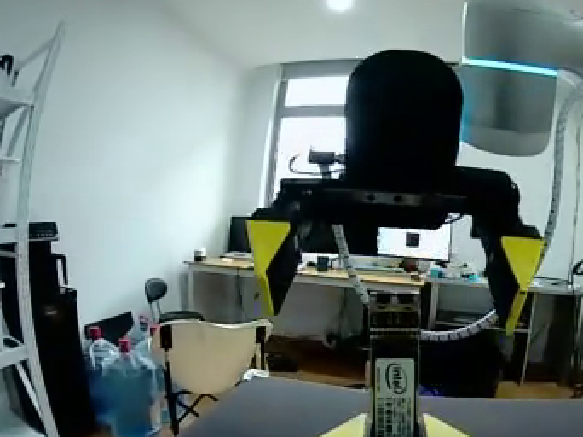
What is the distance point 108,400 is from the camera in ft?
4.73

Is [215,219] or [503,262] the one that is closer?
[503,262]

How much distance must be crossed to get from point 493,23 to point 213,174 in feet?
9.97

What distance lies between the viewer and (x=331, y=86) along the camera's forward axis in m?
3.27

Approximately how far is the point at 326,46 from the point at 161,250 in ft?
6.86

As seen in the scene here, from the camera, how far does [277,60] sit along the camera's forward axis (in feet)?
10.64

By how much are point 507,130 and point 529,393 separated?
2.51 meters

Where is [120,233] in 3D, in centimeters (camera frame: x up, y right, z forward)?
(-4.5, -115.9, 221.3)

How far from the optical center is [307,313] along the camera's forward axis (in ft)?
9.94

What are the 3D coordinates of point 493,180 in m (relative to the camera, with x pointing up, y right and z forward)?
(0.025, 0.112, 0.180)

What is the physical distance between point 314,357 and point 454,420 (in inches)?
102.09

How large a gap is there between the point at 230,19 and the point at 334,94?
1.25 metres

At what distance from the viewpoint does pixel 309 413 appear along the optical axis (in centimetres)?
45.8

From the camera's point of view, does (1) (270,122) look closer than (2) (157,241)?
No

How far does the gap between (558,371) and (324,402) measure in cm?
264.4

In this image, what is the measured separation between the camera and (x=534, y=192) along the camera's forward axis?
2.39 metres

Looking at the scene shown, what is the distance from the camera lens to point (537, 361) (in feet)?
7.23

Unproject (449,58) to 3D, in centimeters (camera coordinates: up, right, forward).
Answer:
(142.0, 122.2, 264.6)

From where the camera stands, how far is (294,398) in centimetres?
50.8

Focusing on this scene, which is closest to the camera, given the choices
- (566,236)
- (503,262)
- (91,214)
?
(503,262)

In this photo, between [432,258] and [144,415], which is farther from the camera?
[432,258]

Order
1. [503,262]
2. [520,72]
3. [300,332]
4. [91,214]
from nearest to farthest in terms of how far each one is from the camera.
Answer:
[503,262]
[520,72]
[91,214]
[300,332]

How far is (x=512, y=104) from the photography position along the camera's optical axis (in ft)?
0.88
